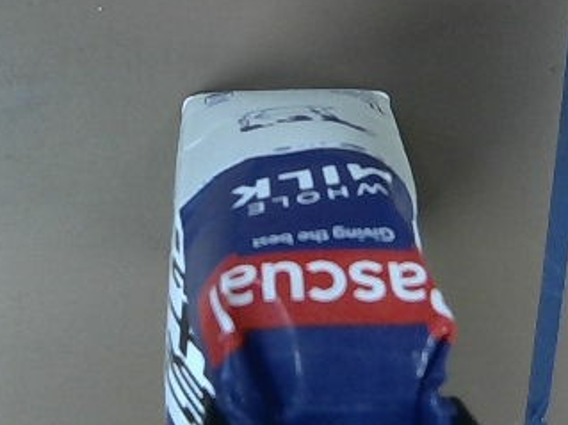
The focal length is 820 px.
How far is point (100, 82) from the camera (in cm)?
29.9
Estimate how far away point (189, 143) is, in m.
0.25
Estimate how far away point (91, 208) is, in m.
0.32
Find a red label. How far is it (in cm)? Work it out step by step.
Position in the image: (346, 285)
Opposite edges: (200, 313), (437, 288)
Apparent size = sqrt((437 - 200)^2 + (313 - 288)^2) = 238 px
Actual size: about 4.5 cm
Depth = focal length * actual size / apparent size = 820 * 4.5 / 238 = 15.5 cm
